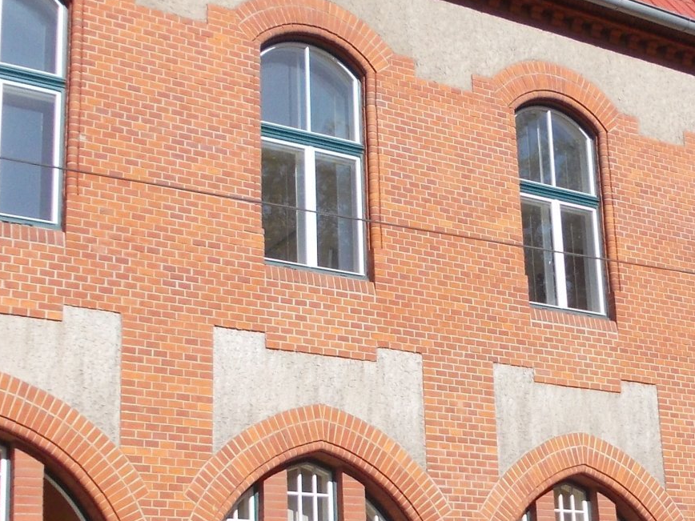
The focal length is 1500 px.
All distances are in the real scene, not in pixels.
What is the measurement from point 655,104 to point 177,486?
7.43m

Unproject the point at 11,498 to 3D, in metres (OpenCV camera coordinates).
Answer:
(-2.57, 1.84, 11.81)

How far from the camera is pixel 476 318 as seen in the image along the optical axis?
569 inches

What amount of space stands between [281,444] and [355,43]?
417 cm

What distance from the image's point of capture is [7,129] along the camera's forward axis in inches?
509

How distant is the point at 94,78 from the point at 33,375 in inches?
108

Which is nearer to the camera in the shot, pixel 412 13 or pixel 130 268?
pixel 130 268

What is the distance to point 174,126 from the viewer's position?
13.5 metres

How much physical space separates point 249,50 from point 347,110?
1.18 metres

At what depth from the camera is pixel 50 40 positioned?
13412 mm

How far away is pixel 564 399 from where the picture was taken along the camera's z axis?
14624 millimetres

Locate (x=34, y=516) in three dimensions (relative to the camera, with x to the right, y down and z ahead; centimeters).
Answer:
(-240, 198, 1177)

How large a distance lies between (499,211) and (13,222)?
4942mm

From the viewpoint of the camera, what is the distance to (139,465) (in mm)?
12228

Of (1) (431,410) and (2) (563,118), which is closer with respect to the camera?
(1) (431,410)

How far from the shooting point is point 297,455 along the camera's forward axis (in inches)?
513

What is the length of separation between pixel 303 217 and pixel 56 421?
3281mm

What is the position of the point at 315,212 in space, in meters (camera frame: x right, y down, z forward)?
(-0.28, -0.44, 14.18)

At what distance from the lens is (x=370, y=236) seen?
46.8 ft

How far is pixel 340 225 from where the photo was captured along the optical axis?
14315 mm

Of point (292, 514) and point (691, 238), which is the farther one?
point (691, 238)
